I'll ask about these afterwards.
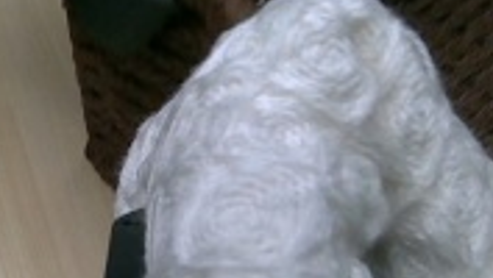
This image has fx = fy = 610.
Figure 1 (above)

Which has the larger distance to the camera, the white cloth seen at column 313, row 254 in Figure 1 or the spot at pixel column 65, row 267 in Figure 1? spot at pixel column 65, row 267 in Figure 1
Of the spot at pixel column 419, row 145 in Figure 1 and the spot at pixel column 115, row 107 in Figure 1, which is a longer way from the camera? spot at pixel column 115, row 107 in Figure 1
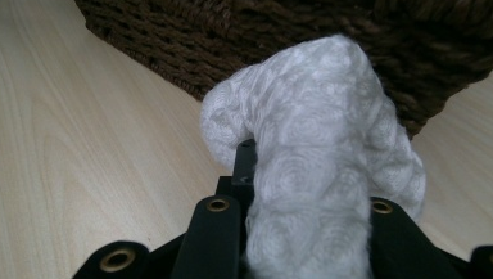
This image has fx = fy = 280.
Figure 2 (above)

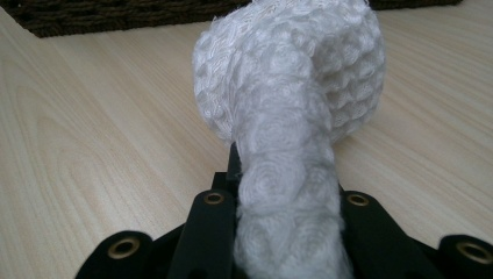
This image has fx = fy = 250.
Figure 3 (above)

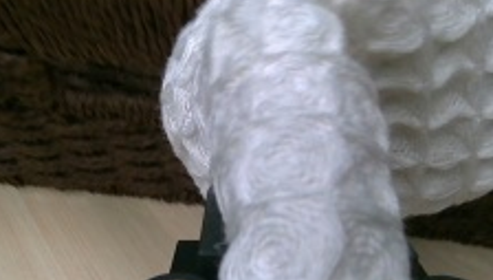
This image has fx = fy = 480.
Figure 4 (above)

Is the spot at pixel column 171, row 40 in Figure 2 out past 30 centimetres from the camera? no
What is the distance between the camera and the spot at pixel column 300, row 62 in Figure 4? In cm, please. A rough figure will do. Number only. 7
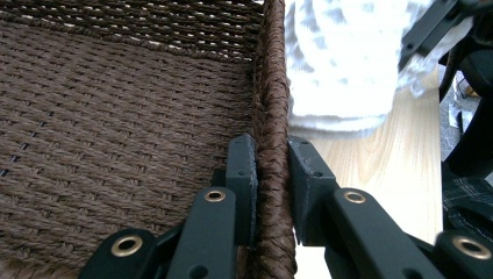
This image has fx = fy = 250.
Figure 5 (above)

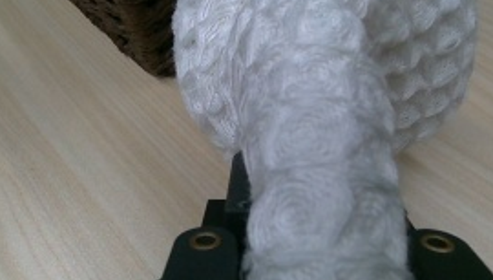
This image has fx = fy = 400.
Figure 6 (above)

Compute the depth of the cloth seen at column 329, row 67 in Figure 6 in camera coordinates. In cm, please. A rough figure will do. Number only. 7
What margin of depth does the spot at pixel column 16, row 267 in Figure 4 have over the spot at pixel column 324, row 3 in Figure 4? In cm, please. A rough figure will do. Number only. 14
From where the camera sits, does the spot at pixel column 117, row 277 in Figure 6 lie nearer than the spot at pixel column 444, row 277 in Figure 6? no
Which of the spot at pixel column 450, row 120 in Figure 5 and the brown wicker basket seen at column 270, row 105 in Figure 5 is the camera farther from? spot at pixel column 450, row 120 in Figure 5
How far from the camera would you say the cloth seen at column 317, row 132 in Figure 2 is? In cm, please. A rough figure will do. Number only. 7
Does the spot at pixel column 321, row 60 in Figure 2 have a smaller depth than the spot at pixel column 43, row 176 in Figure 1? yes
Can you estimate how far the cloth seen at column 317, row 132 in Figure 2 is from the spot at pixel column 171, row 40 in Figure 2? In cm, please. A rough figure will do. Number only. 13
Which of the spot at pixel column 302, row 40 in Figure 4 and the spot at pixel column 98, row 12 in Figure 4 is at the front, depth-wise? spot at pixel column 302, row 40 in Figure 4
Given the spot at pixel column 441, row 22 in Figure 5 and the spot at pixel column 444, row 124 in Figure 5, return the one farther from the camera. spot at pixel column 444, row 124 in Figure 5
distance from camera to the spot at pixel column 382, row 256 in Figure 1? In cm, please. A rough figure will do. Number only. 9
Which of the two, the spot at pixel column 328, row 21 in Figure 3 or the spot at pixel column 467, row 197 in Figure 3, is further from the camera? spot at pixel column 467, row 197 in Figure 3
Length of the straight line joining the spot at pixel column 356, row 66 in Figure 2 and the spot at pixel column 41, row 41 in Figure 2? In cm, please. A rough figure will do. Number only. 28
